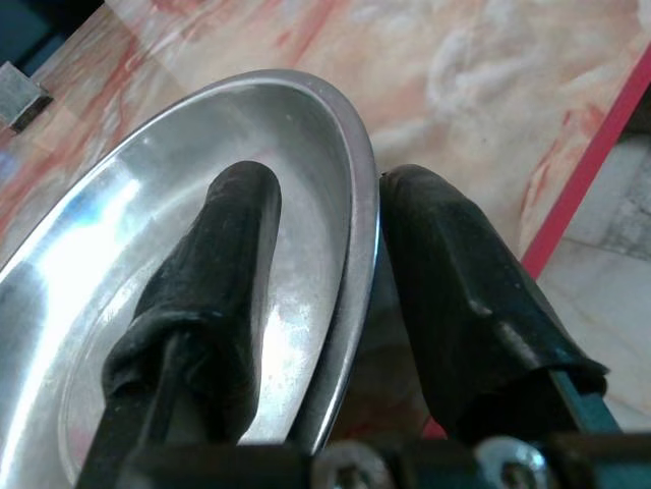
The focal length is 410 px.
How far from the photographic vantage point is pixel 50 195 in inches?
12.51

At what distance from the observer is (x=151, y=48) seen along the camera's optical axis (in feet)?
1.380

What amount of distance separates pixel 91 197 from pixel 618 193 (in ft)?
3.274

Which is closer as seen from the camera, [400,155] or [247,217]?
[247,217]

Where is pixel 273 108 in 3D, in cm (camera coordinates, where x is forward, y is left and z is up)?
(15.4, 2.0, 4.8)

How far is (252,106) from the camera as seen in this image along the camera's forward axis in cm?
16.1

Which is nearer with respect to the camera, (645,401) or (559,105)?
(559,105)

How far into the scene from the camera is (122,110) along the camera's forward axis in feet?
1.140

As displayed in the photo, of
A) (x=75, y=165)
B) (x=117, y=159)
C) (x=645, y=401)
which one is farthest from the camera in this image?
(x=645, y=401)

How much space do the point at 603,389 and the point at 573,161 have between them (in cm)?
6.9

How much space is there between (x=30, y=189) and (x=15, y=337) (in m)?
0.232

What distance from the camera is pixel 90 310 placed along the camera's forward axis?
18.9 cm

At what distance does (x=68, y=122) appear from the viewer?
425 millimetres

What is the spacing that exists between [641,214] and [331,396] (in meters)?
1.006

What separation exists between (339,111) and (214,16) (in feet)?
1.020

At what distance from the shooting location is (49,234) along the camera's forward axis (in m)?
0.191

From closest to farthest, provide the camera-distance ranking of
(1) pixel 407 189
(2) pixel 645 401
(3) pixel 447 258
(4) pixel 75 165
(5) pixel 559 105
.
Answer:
(3) pixel 447 258 < (1) pixel 407 189 < (5) pixel 559 105 < (4) pixel 75 165 < (2) pixel 645 401

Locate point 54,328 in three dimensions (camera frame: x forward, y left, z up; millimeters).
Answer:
(185, 123, -41)

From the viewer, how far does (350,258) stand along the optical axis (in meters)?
0.077

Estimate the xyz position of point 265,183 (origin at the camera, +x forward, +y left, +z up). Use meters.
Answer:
(0.090, 0.013, 0.012)

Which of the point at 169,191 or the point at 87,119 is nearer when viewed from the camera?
the point at 169,191

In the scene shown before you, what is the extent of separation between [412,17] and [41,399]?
0.230 m

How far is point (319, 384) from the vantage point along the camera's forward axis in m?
0.067
